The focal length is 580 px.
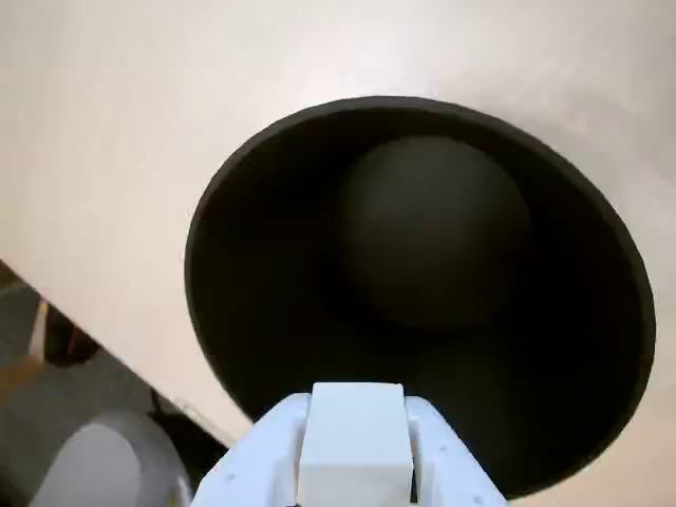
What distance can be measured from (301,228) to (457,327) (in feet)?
0.279

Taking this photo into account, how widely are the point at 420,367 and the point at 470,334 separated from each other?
0.091ft

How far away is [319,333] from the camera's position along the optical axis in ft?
0.815

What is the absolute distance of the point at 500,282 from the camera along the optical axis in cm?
25.1

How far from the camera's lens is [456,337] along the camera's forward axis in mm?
259

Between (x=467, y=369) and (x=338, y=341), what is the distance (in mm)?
57

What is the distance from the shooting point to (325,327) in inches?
9.95

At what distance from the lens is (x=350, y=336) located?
0.258 metres

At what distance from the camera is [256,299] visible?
0.221m

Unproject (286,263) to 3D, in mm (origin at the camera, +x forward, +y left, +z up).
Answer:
(238, 39, -6)

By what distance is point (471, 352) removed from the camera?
248 millimetres

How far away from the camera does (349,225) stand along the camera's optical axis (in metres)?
0.262

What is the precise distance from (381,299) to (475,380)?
0.208 feet

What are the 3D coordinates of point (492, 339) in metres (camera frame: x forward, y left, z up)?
(0.248, -0.049, -0.039)
